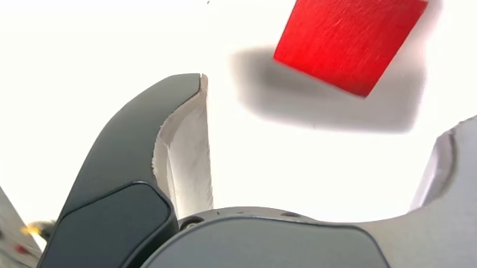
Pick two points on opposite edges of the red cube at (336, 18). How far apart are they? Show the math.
Actual size ≈ 4.2 cm
Opposite edges: (296, 1), (401, 46)
Apparent size = √((401 − 296)² + (46 − 1)²) = 114 px
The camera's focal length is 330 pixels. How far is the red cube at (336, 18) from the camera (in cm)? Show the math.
Depth = focal length × actual size / apparent size = 330 × 4.2 / 114 = 12.2 cm
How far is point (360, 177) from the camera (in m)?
0.20
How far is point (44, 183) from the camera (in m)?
0.34
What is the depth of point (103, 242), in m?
0.06
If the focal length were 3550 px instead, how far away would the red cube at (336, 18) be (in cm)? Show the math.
Depth = focal length × actual size / apparent size = 3550 × 4.2 / 114 = 130.8 cm
